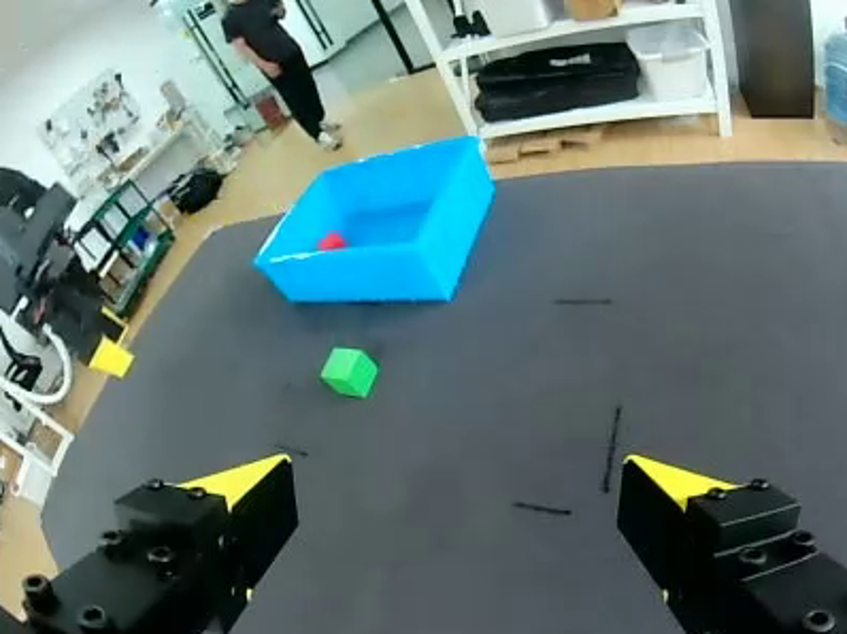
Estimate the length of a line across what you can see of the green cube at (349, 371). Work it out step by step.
Physical size ~ 4.5 cm
Opposite edges: (326, 360), (374, 384)
Apparent size = sqrt((374 - 326)**2 + (384 - 360)**2) = 54 px
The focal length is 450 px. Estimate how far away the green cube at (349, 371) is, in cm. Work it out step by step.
Depth = focal length * physical size / apparent size = 450 * 4.5 / 54 = 37.5 cm
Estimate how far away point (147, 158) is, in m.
3.43
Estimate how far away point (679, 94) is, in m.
1.53
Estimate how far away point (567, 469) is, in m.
0.26
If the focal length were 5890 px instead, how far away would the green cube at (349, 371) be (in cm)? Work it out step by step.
Depth = focal length * physical size / apparent size = 5890 * 4.5 / 54 = 490.8 cm
